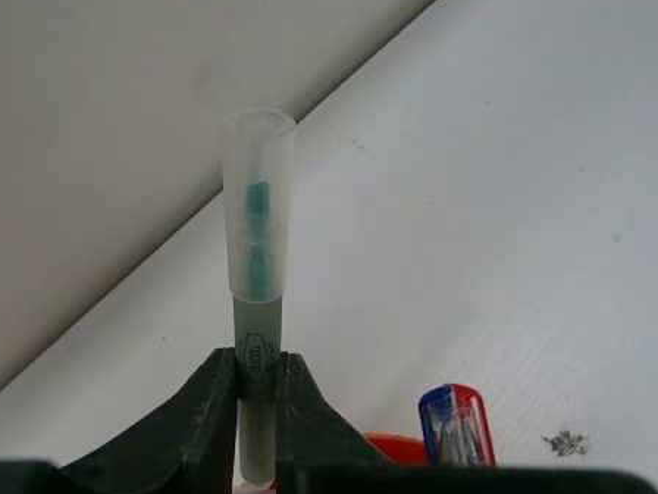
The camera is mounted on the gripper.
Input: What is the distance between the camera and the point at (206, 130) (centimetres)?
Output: 34.3
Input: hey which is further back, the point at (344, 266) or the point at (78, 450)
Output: point at (344, 266)
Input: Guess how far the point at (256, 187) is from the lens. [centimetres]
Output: 11.3
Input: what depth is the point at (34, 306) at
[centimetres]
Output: 30.1
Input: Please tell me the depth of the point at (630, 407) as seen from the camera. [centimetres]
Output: 32.4
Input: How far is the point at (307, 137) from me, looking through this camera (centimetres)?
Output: 41.5
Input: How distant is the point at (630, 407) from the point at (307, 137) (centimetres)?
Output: 26.2
